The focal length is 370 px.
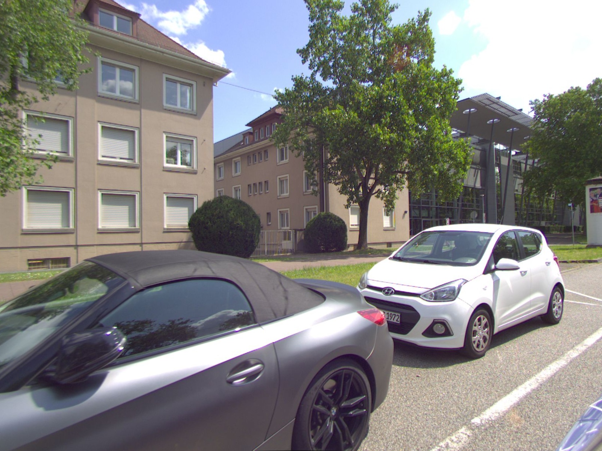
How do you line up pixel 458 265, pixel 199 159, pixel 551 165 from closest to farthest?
1. pixel 458 265
2. pixel 199 159
3. pixel 551 165

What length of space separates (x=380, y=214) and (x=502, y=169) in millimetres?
52821

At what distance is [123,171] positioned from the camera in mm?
21090

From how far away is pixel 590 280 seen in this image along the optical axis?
973 centimetres

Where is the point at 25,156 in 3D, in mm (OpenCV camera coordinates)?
(-11501, -2760, 15572)

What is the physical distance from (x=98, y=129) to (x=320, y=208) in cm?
1652

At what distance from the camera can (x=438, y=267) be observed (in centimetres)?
456

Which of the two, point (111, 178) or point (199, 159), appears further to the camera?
point (199, 159)

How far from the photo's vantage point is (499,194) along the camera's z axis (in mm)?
72603

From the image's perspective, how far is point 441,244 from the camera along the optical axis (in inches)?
246

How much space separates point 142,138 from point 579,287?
21.4 meters

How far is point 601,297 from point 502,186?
74933mm

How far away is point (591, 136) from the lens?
41.0 meters

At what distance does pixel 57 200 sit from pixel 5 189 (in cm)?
497

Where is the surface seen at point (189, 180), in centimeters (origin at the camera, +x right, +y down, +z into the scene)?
(-703, -273, 2359)

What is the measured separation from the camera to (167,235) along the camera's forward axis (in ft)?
74.1

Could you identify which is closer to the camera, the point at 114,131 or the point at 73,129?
the point at 73,129

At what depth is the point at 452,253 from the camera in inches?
249

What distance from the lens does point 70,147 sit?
63.8ft

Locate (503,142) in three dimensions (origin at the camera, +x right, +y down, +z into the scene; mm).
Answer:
(38764, -15332, 71409)

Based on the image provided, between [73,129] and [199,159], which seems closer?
[73,129]

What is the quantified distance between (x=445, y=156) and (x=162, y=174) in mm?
17019

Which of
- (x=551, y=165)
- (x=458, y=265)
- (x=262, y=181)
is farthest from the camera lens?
(x=551, y=165)
